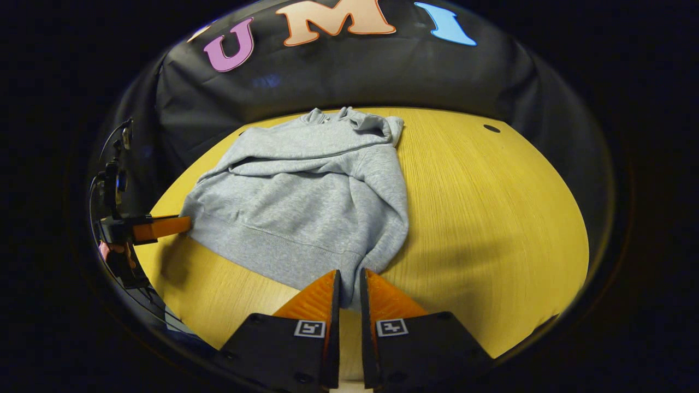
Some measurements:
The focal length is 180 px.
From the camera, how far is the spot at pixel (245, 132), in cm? 36.1
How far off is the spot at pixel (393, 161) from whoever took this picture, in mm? 232
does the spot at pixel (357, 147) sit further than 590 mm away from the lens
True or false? false
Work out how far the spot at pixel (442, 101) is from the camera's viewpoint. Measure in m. 0.444
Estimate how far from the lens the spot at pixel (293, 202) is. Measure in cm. 22.0
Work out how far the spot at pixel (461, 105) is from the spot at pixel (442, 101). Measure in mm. 77
